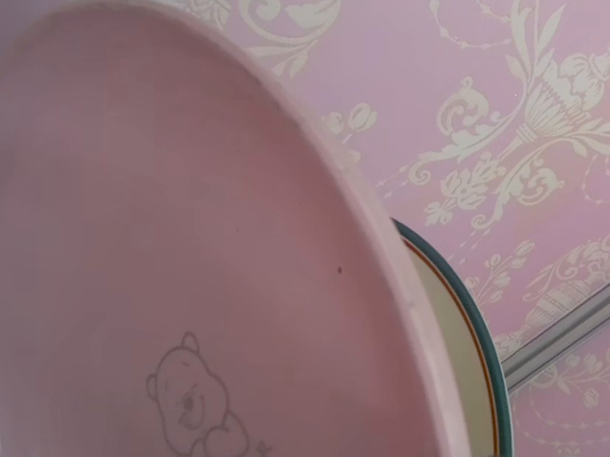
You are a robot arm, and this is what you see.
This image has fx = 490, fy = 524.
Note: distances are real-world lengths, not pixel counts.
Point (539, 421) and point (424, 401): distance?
69.2 centimetres
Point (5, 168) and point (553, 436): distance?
67.8 centimetres
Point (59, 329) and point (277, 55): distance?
22.7 centimetres
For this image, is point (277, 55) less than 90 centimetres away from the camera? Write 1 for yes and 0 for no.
1
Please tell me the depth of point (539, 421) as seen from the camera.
65.0 centimetres
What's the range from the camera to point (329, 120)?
39.3 centimetres
